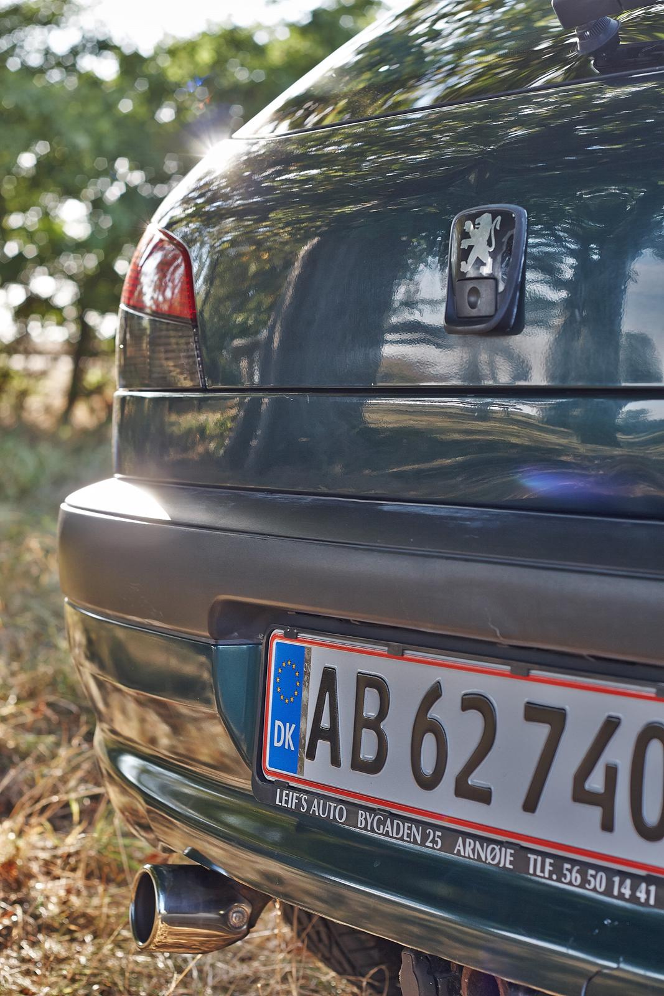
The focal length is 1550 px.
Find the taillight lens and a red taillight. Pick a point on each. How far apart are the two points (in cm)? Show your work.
Taillight lens: at (159, 317), depth ≈ 163.2 cm
Red taillight: at (160, 278), depth ≈ 163.8 cm
Difference across the image ≈ 4.2 cm
Depth difference = 163.8 - 163.2 = 0.6 cm
Straight-line distance = sqrt(difference across the image^2 + depth difference^2) = sqrt(4.2^2 + 0.6^2) = 4.2 cm
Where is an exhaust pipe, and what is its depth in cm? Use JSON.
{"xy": [190, 909], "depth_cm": 152.8}
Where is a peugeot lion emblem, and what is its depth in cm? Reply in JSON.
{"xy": [486, 270], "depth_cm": 135.4}
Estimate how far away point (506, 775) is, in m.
1.307
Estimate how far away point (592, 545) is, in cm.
127.0
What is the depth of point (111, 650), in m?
1.602
